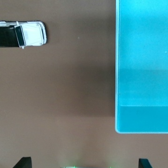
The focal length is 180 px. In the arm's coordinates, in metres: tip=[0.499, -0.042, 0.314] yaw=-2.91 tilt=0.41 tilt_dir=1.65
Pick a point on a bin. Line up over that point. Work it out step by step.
Bin: pixel (117, 54)
Spot straight below the gripper: (100, 57)
Error right in the picture ≈ 0.034 m
Error up in the picture ≈ 0.037 m
Picture right, in the arm's axes = (cos(yaw), sin(yaw)) = (cos(-2.91), sin(-2.91)) = (-0.973, -0.230)
Picture up, in the arm's axes = (-sin(yaw), cos(yaw)) = (0.230, -0.973)
Move = error right * picture right + error up * picture up = 0.034 * (-0.973, -0.230) + 0.037 * (0.230, -0.973) = (-0.025, -0.044) m
New position = tip + move = (0.499, -0.042) + (-0.025, -0.044) = (0.474, -0.086) m
Length of the move = sqrt((-0.025)^2 + (-0.044)^2) = 0.051 m
Lined up before moving (within 0.02 m)? 0.051 >= 0.02, so no
